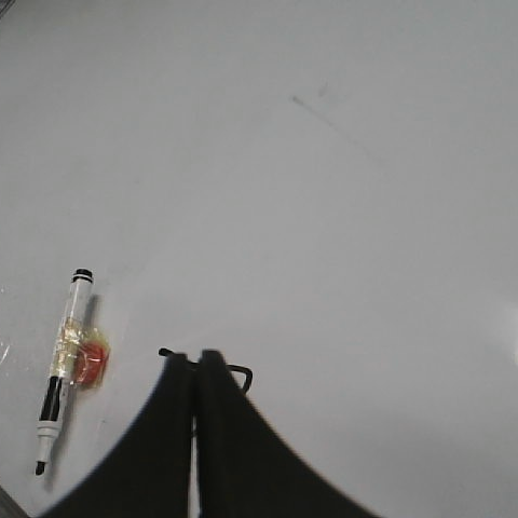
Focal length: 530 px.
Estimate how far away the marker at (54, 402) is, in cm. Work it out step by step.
Real size ≈ 13.8 cm
Endpoints: (36, 474), (88, 270)
Size in the image = √((88 - 36)² + (474 - 270)²) = 211 px
Distance from the camera = focal length · real size / size in the image = 530 · 13.8 / 211 = 34.7 cm
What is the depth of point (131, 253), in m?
0.410
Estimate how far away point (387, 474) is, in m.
0.236
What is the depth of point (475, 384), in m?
0.237
